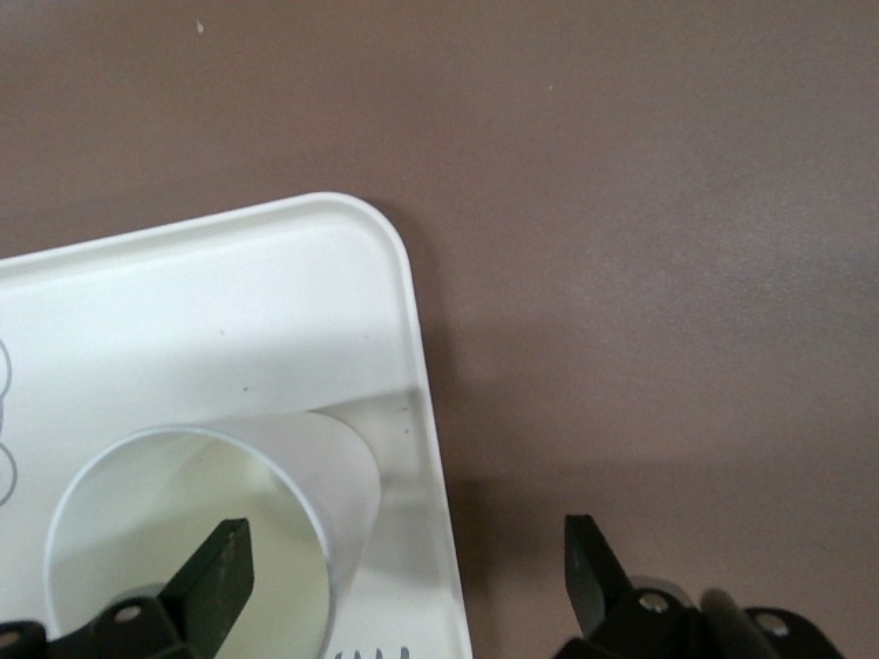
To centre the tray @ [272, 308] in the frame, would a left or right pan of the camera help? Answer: left
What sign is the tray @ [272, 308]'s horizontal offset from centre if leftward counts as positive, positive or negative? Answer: positive
